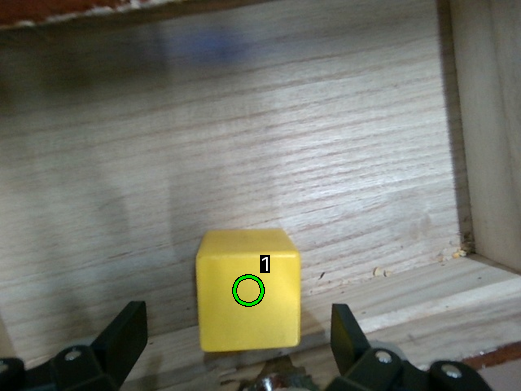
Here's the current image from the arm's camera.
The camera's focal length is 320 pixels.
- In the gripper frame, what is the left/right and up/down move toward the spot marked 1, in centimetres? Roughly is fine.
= 0 right, 2 up
